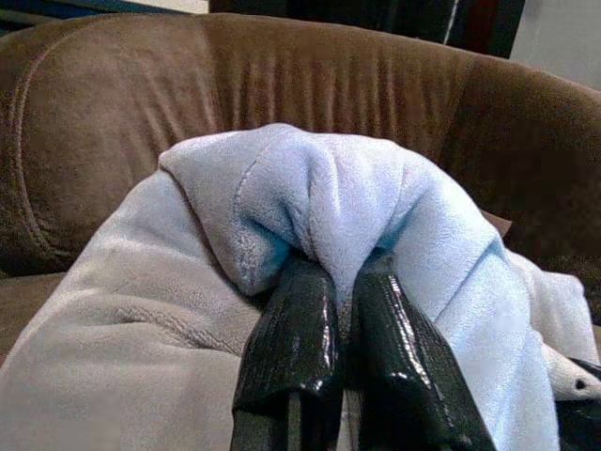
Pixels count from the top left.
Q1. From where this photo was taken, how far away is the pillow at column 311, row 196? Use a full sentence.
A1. The pillow at column 311, row 196 sits 87 millimeters from the camera.

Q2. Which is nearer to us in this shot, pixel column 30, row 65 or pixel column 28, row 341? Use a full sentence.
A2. Of pixel column 30, row 65 and pixel column 28, row 341, the camera is closer to pixel column 28, row 341.

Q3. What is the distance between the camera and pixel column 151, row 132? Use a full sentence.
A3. Pixel column 151, row 132 appears at a camera distance of 515 millimeters.

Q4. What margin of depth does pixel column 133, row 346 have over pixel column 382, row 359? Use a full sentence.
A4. Compared with pixel column 382, row 359, pixel column 133, row 346 is farther from the lens by 37 millimeters.

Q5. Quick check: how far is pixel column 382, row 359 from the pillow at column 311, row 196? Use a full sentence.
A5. The 3D distance between pixel column 382, row 359 and the pillow at column 311, row 196 comes to 40 millimeters.

